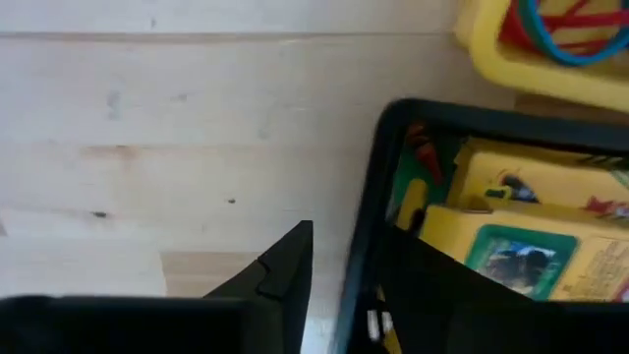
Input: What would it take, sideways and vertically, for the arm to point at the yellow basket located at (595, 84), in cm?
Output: Go 4.6 cm to the right and 5.1 cm up.
